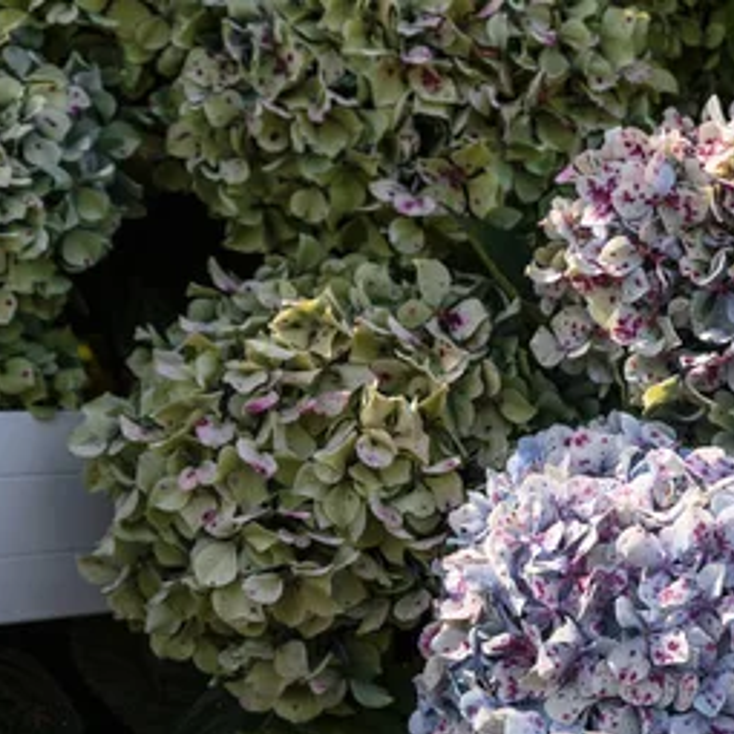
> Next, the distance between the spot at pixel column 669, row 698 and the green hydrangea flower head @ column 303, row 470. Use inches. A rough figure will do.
Estimated: 8 in.
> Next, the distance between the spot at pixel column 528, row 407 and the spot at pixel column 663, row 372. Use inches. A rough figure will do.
Estimated: 3 in.
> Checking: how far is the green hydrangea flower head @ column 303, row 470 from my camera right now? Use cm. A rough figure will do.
I'd say 105 cm.
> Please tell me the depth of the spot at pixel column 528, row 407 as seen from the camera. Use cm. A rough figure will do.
It's about 110 cm away.
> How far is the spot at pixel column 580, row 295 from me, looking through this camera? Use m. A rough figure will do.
Around 1.06 m.
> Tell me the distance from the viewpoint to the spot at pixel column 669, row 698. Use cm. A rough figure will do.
Around 92 cm.
